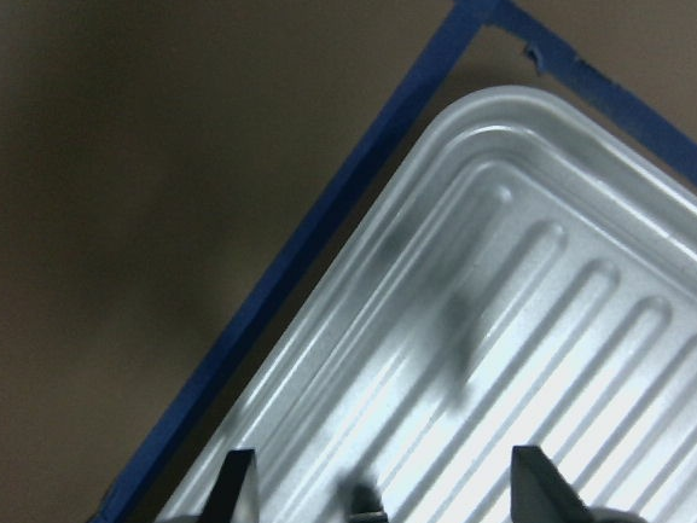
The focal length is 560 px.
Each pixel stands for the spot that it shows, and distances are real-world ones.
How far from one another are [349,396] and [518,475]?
5.4cm

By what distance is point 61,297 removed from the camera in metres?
0.173

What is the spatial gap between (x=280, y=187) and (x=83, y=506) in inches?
4.81

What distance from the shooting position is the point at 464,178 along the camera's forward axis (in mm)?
168

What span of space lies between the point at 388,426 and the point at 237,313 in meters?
0.059

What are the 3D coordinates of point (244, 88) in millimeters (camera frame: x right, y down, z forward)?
(-31, -51, 167)

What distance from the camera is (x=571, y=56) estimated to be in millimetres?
168

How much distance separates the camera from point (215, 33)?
165mm

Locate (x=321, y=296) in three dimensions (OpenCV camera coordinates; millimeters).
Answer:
(-8, 11, 168)

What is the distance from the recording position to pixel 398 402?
175 millimetres

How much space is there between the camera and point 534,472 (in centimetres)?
13.4

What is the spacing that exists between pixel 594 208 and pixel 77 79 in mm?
159

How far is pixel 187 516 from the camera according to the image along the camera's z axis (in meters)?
0.170

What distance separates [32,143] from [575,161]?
16.2 cm

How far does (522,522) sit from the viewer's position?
0.143 metres

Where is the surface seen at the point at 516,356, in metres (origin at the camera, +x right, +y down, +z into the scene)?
(0.052, 0.030, 0.175)

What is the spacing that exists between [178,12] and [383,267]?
0.096 meters

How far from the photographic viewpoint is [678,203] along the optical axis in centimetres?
16.7
